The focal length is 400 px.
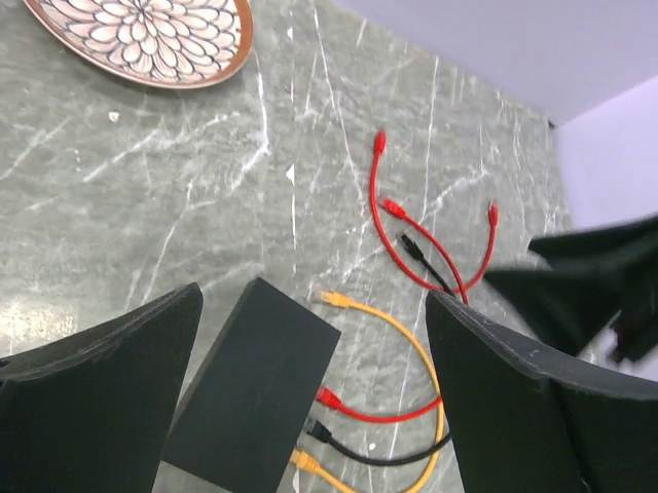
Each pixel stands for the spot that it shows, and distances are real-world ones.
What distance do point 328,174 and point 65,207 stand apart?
265 millimetres

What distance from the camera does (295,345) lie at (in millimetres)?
361

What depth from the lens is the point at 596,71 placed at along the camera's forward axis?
70.5 cm

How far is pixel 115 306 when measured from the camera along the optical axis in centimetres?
31.5

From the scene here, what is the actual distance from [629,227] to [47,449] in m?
0.32

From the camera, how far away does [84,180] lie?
0.33 metres

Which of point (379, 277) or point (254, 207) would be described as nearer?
point (254, 207)

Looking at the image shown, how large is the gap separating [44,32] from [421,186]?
0.44 m

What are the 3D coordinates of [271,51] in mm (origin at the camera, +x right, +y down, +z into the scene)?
(-66, -234, 474)

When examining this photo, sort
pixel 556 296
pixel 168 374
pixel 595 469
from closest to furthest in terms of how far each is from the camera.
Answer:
pixel 595 469
pixel 168 374
pixel 556 296

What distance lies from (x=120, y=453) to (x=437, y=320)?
9.6 cm

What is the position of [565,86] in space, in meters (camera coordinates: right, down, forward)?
(0.445, -0.304, 0.744)

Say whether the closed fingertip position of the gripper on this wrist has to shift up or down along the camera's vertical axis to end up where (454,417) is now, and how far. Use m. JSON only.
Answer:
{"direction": "down", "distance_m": 0.030}

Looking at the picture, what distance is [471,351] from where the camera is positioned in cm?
10.2

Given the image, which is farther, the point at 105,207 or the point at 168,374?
the point at 105,207

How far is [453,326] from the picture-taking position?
4.53 inches

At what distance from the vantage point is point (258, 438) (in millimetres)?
321

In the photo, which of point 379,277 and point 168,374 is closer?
point 168,374

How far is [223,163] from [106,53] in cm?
13.6

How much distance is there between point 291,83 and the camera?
0.48 metres

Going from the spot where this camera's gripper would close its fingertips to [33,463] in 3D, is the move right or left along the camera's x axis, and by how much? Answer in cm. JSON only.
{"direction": "left", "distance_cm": 4.4}

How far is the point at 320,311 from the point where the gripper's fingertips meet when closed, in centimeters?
26.8

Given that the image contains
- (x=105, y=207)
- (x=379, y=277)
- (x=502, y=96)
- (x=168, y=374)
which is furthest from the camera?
(x=502, y=96)

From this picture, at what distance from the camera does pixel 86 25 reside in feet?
1.15

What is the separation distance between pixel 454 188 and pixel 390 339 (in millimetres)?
264

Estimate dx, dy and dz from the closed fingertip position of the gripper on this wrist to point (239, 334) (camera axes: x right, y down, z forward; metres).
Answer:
(-0.068, 0.053, 0.186)

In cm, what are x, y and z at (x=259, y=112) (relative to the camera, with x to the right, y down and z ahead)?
(-7.4, -15.0, 44.0)
